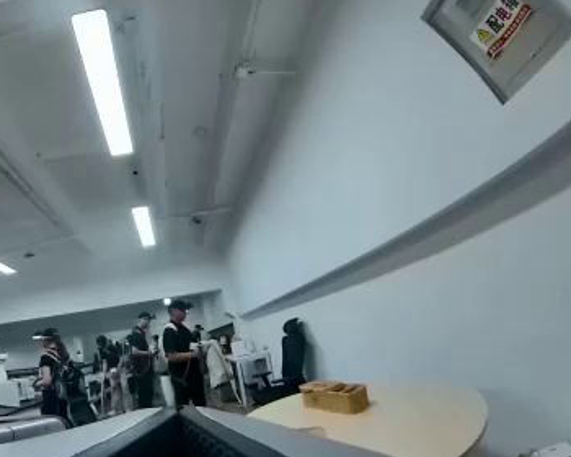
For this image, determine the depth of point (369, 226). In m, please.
1.68 metres

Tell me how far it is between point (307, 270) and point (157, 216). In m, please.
2.50 metres

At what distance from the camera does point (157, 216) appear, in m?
3.48 metres

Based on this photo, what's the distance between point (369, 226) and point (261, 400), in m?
1.95 metres

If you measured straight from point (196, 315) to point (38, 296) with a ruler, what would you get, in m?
3.40 metres

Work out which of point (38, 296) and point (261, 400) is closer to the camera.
Point (261, 400)

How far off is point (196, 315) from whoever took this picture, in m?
4.96 metres

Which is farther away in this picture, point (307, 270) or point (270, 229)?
Point (270, 229)

